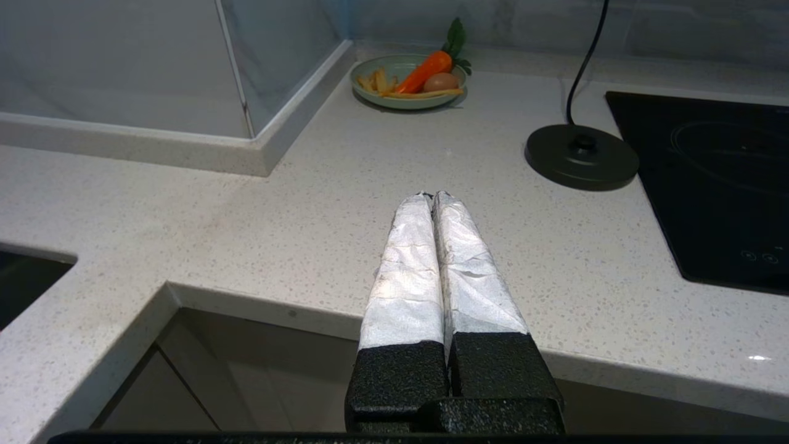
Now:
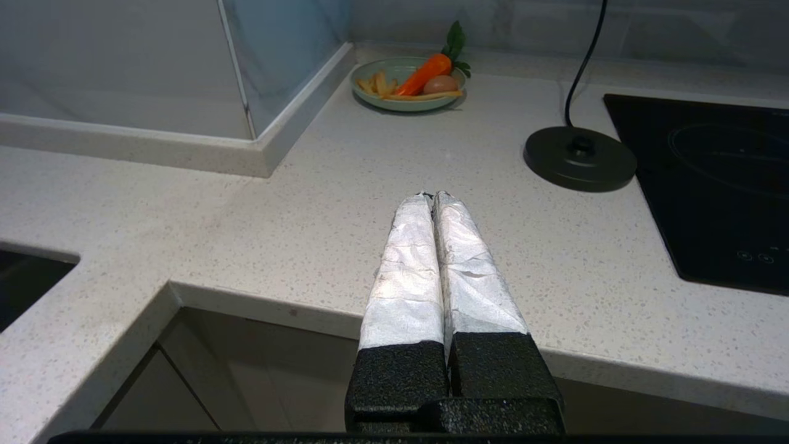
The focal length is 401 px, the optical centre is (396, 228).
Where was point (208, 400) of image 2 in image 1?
[208, 400]
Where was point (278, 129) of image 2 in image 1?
[277, 128]
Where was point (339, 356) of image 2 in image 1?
[339, 357]
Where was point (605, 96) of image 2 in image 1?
[607, 93]
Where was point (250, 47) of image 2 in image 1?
[248, 44]
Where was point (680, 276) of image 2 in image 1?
[683, 276]
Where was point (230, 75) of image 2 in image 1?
[228, 73]
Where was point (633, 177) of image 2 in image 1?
[636, 176]
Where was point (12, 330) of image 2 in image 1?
[8, 332]
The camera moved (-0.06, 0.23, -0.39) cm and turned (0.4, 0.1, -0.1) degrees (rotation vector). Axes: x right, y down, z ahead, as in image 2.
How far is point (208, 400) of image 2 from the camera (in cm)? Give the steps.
In image 1: (208, 400)
Lens distortion: small
With the camera's turn undone = (208, 400) rotated by (-0.4, -0.1, 0.1) degrees = (206, 403)
Parallax in y = 403 - 400 = 3 px, too small to triangulate
Depth by eye ≈ 49.3 cm
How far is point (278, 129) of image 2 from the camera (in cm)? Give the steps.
In image 1: (277, 128)
Lens distortion: small
With the camera's turn undone = (277, 128) rotated by (-0.4, -0.1, 0.1) degrees = (277, 131)
Parallax in y = 131 - 129 = 2 px, too small to triangulate
Depth by eye ≈ 50.6 cm
